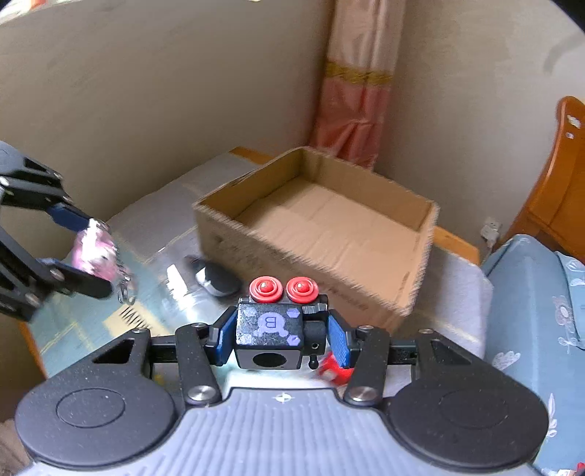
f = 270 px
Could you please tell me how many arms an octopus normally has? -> An octopus normally has eight arms.
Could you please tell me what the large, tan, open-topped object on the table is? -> It is an empty cardboard box.
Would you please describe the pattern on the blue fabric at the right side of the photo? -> It has pale, flower-like shapes scattered over the blue.
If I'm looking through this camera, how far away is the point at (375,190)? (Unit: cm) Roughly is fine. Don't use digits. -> forty-two centimetres
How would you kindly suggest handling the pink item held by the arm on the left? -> Please hold it with a light, steady grip, so that it is neither squashed nor dropped.
